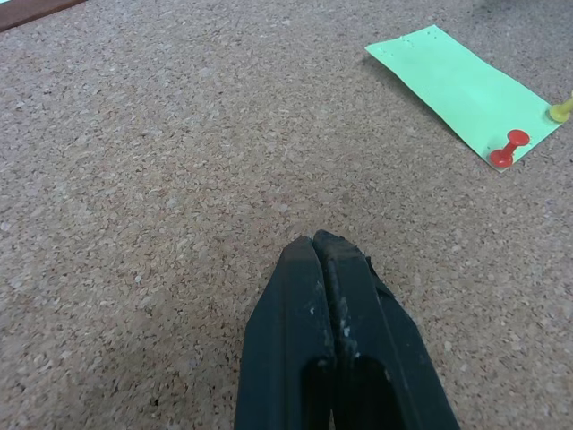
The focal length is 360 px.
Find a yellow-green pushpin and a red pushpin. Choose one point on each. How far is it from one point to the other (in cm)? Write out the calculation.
Yellow-green pushpin: at (560, 112), depth ≈ 14.3 cm
Red pushpin: at (502, 157), depth ≈ 12.7 cm
Difference in the image plane ≈ 4.0 cm
Depth difference = 14.3 − 12.7 = 1.6 cm
Distance = √(difference in the image plane² + depth difference²) = √(4.0² + 1.6²) = 4.3 cm
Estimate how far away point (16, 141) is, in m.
0.12
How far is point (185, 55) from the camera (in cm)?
15.4
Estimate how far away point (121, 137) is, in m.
0.13
